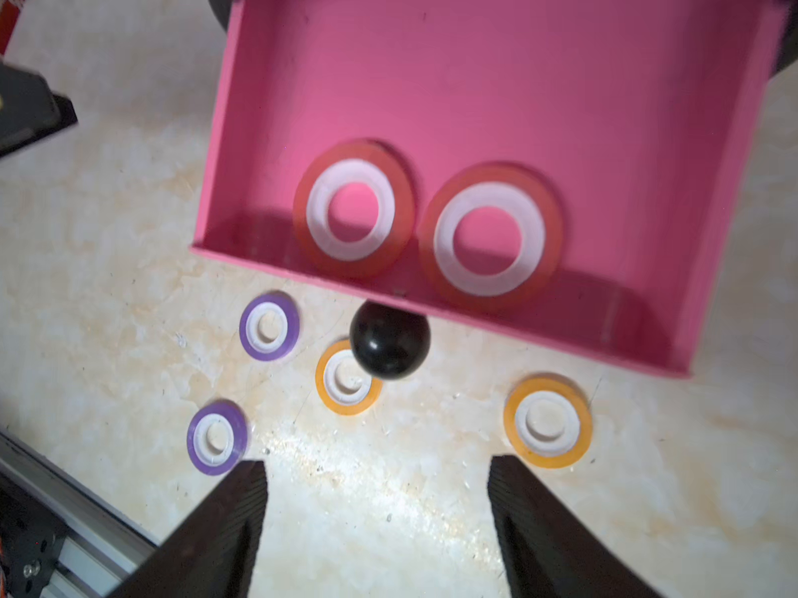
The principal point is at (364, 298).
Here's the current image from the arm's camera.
Question: I need the 3D location of the glossy black knob in the camera's coordinate frame (x right, y down, z forward). What is it in centimeters?
Answer: (0.6, 1.3, 12.3)

